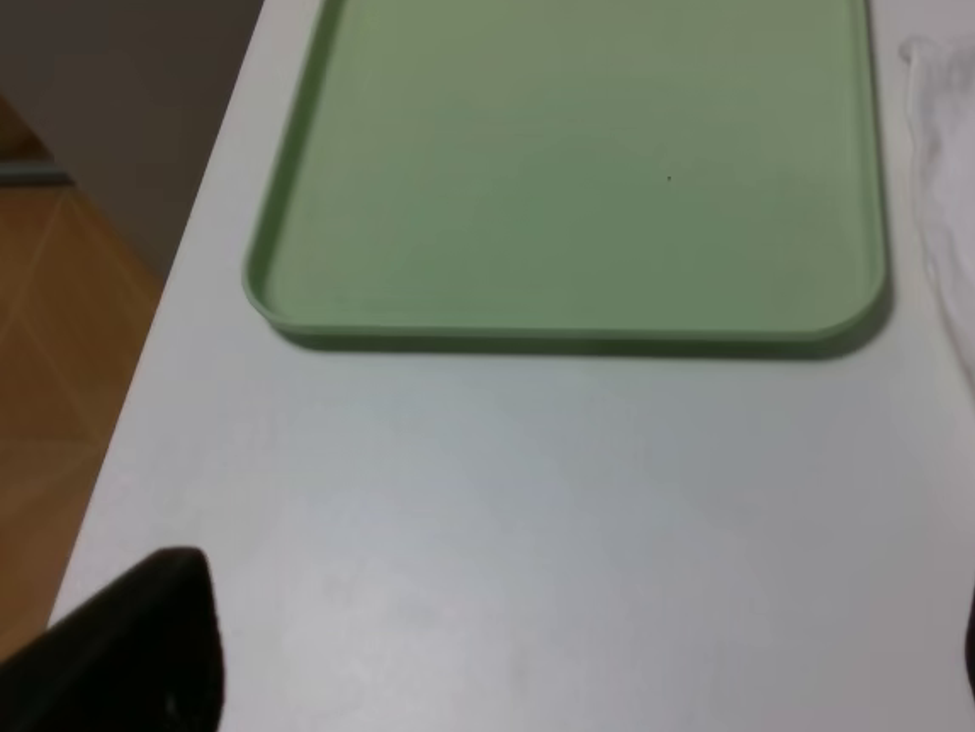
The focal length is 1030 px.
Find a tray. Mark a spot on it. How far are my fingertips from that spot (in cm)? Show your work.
Where the fingertips would meet: at (585, 612), depth ≈ 12.4 cm
Tray: at (578, 135), depth ≈ 44.7 cm
Ahead = object depth - fingertip depth = 44.7 - 12.4 = 32.3 cm
Right of the fingertips ≈ 0.6 cm
Down from the fingertips ≈ -12.8 cm
Total distance = √(ahead² + right² + down²) = √(32.3² + 0.6² + (-12.8)²) = 34.7 cm
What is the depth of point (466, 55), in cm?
48.2
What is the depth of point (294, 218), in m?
0.446
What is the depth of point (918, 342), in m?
0.376
